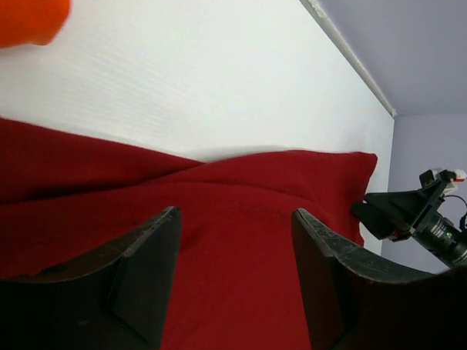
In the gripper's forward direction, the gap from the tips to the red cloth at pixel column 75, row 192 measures 2.0cm.
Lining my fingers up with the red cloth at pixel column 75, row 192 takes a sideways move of 9.2cm to the left.
